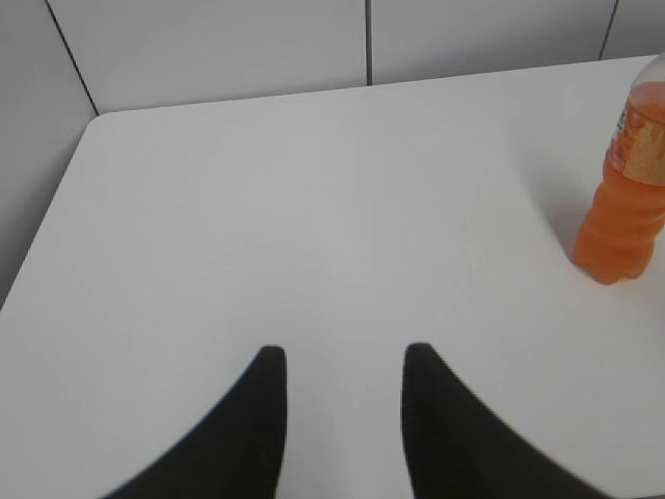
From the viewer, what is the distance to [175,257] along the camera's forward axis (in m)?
0.503

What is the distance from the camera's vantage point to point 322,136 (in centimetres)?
64.0

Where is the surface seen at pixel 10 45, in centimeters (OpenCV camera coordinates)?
(-35.1, -20.4, 56.2)

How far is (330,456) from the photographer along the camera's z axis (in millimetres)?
354

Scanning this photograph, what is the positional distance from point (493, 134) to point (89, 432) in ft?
1.690

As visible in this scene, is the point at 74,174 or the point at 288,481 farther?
the point at 74,174

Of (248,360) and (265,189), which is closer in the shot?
(248,360)

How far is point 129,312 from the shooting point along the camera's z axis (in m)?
0.458

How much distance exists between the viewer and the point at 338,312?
17.37 inches

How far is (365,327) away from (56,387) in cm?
25.0

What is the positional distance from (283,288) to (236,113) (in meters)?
0.323

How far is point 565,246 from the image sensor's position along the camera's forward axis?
47.9 cm

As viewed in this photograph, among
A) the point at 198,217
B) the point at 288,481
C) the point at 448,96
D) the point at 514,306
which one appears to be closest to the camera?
the point at 288,481

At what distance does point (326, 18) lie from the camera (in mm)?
679

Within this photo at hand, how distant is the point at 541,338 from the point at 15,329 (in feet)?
1.469

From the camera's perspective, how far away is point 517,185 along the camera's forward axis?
1.792 ft

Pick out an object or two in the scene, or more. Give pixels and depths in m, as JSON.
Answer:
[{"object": "bottle", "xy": [626, 204], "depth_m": 0.403}]

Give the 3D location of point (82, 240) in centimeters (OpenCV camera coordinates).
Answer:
(-25.8, 0.8, 53.1)
